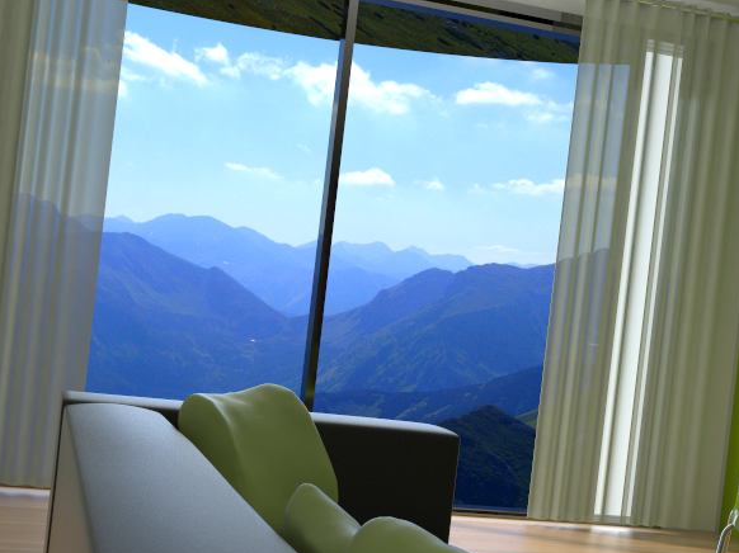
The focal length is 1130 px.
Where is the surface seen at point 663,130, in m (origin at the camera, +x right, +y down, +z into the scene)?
(1.43, -0.71, 5.54)

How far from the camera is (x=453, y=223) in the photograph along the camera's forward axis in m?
11.5

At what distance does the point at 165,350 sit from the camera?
11130 mm

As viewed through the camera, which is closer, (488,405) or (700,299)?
(700,299)

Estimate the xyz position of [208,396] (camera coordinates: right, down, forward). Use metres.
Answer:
(-0.36, 0.27, 2.52)

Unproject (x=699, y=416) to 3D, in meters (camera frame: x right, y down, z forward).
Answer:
(1.63, 0.70, 5.58)

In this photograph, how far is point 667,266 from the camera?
18.2 ft

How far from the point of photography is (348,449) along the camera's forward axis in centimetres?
282

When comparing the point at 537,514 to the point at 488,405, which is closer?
the point at 537,514

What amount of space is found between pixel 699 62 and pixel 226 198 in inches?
255

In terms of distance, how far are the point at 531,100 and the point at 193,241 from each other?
12.1ft

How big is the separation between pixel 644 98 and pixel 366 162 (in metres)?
6.24

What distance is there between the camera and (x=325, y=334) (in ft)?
37.7

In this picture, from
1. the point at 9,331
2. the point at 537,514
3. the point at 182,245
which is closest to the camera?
the point at 9,331

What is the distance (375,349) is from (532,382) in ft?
5.35

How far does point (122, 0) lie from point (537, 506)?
9.80 ft

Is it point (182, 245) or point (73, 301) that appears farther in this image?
point (182, 245)

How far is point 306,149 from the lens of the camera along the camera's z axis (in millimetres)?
11512

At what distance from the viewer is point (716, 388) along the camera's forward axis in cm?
563

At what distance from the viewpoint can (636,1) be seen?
5500 millimetres

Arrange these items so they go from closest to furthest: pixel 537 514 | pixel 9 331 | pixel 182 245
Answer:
pixel 9 331 → pixel 537 514 → pixel 182 245

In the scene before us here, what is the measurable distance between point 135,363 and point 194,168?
2024 millimetres

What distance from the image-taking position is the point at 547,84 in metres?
11.5
